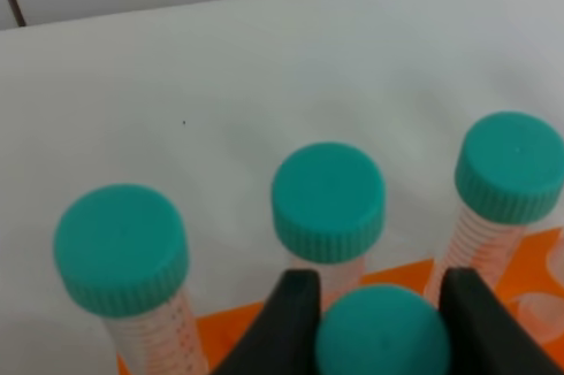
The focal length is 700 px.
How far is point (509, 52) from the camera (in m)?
0.320
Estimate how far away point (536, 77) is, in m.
0.311
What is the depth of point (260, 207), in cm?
25.5
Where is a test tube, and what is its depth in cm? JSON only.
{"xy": [382, 352], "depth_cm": 10.2}
